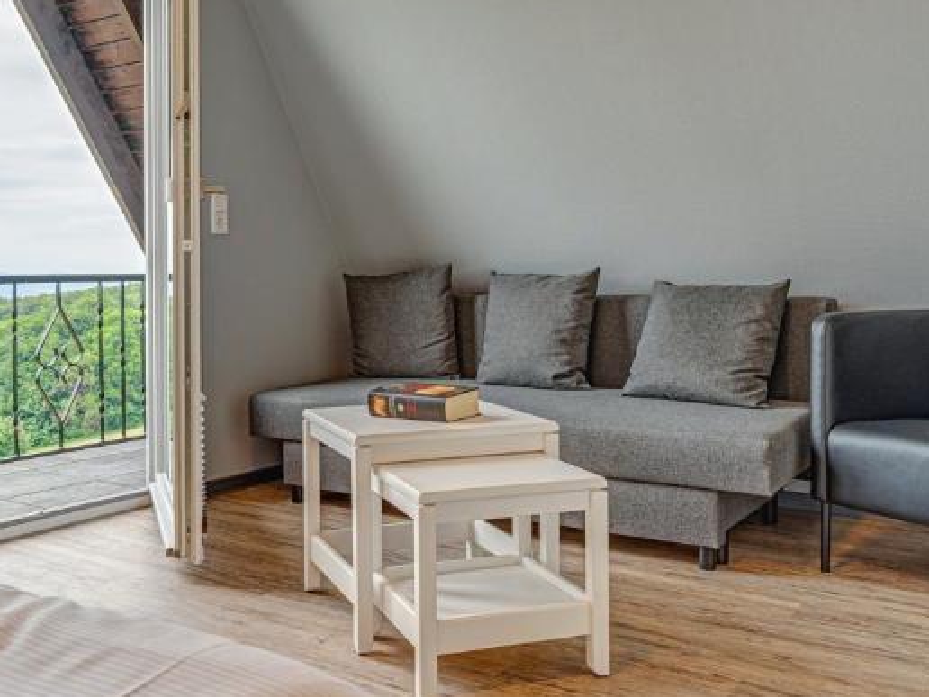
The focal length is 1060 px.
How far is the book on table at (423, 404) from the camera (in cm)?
280.5
